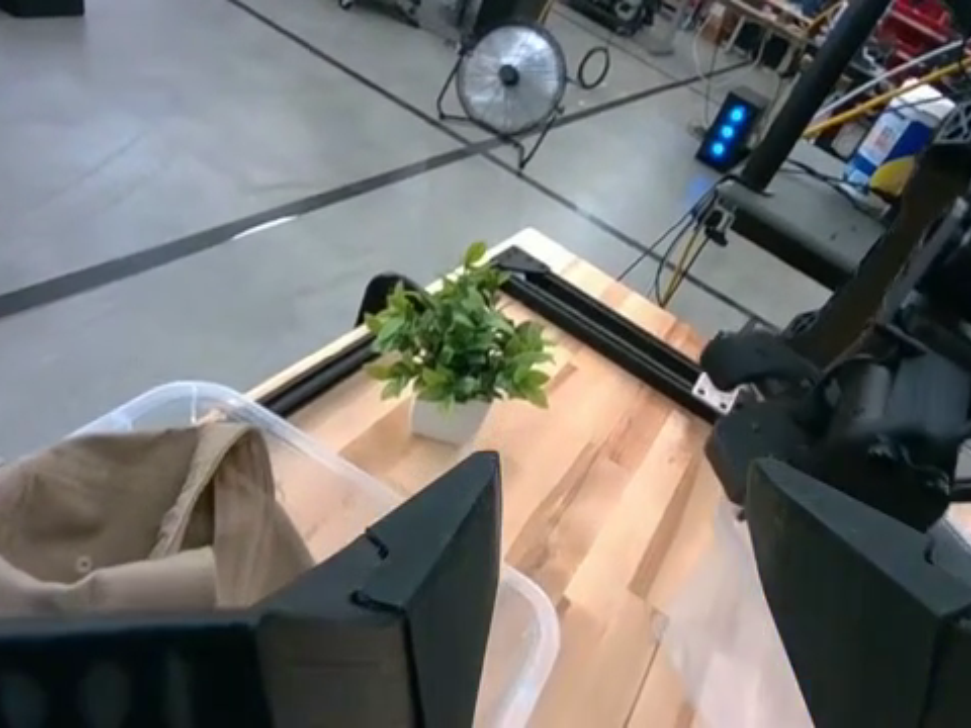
Input: Estimate the distance between the fingertips and the tan hat. A rough figure will do. Don't use digits.
Output: Three hundred five millimetres.
